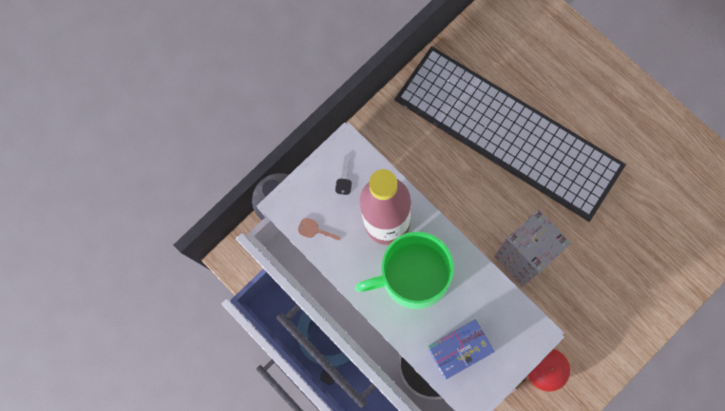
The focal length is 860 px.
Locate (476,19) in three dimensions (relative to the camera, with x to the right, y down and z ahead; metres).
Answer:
(0.225, -0.366, 1.698)

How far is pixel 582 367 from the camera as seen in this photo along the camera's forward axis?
1552mm

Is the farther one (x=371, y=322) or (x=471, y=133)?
(x=471, y=133)

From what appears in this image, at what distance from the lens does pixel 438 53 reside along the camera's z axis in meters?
1.672

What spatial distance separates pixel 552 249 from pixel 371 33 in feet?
4.668

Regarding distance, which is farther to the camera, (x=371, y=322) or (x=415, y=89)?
(x=415, y=89)

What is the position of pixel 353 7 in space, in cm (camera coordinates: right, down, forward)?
(-2.7, -61.6, 267.3)

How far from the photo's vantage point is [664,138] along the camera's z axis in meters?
1.631

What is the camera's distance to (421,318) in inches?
43.81

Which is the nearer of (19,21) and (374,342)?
(374,342)

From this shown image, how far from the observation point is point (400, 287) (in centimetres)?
111.8

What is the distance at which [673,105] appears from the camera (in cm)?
164.3

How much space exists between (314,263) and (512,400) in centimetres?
59.6

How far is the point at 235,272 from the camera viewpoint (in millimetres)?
1618

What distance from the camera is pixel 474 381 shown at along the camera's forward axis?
1.094 m

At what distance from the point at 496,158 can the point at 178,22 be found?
143.6cm

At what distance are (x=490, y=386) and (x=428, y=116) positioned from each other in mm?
685
